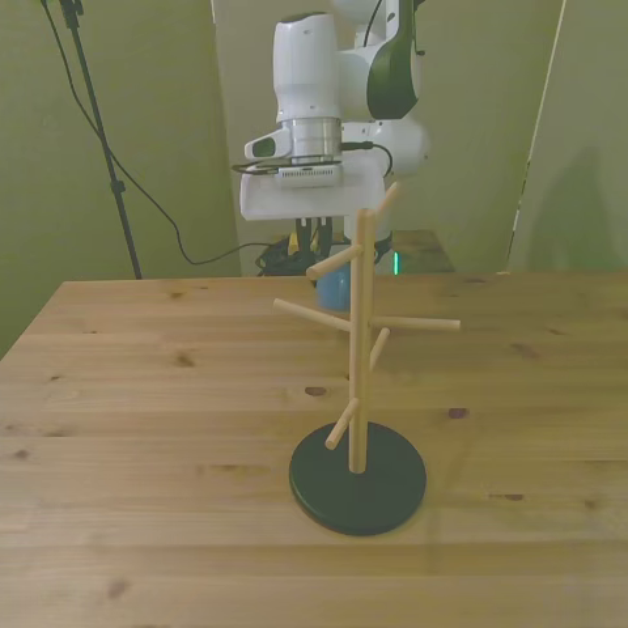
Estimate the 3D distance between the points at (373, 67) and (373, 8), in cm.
16.5
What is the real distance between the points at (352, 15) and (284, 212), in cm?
36.7
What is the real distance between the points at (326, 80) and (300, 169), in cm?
11.1
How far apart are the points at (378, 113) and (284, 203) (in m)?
0.180
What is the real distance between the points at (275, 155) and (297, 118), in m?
0.053
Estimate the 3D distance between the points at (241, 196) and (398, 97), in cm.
24.7
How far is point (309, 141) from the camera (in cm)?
65.2
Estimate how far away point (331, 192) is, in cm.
69.0
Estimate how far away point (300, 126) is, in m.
0.648
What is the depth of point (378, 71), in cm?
67.7
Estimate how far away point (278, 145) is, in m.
0.664
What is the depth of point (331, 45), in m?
0.638
